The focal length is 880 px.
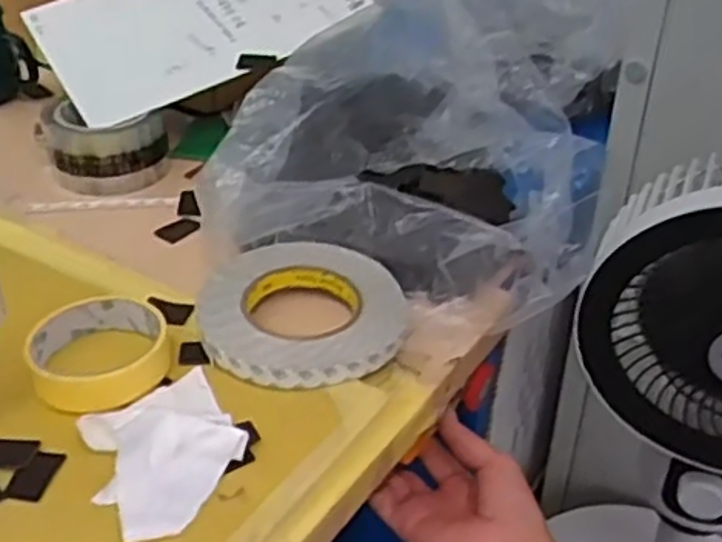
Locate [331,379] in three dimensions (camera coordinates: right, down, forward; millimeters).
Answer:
(-19, 69, 562)

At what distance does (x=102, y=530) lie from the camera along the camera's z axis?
0.468 m

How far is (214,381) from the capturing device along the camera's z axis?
0.574 metres

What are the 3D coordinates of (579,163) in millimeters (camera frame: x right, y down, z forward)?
(175, -85, 696)

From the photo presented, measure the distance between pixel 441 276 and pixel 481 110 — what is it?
16.4 cm

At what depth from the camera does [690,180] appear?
0.520 m

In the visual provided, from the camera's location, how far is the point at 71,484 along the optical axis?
0.492 metres

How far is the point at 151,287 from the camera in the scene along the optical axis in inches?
25.40

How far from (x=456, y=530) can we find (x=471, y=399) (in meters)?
0.117

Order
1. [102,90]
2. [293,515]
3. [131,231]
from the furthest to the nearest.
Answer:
[102,90], [131,231], [293,515]

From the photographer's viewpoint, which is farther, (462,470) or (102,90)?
(102,90)

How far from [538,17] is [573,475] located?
510 millimetres

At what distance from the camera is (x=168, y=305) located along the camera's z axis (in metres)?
0.627

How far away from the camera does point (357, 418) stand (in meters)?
0.536

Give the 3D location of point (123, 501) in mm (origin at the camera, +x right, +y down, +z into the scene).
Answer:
(-128, 124, 479)

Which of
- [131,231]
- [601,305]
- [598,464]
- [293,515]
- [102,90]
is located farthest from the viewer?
[598,464]

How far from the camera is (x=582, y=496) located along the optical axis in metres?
1.005

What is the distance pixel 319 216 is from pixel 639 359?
0.835ft

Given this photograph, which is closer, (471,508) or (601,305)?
(601,305)

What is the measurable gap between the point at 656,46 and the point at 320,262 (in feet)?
1.049

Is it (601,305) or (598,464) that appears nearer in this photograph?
(601,305)

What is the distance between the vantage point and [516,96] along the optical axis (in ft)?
2.433

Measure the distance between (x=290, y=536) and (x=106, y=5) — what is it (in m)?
0.621
